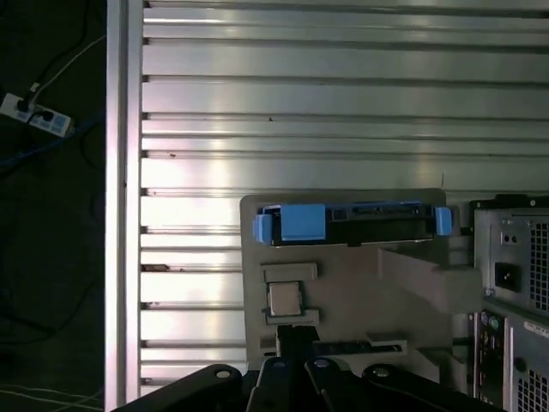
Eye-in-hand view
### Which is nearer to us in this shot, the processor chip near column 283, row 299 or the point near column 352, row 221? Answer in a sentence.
Of the processor chip near column 283, row 299 and the point near column 352, row 221, the camera is closer to the point near column 352, row 221.

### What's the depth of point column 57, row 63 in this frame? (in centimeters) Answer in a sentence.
The estimated depth of point column 57, row 63 from the camera is 117.5 cm.

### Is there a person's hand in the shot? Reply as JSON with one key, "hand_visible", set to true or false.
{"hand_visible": false}

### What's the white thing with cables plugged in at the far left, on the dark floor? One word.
Powerstrip

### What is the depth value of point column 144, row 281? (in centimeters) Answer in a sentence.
The distance between the lens and point column 144, row 281 is 35.6 cm.

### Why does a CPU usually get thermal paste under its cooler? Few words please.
To improve heat transfer

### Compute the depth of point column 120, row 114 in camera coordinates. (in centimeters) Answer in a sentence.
Point column 120, row 114 sits 35.7 cm from the camera.

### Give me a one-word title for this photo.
Disassembly

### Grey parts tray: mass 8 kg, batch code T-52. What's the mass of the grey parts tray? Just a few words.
8 kg

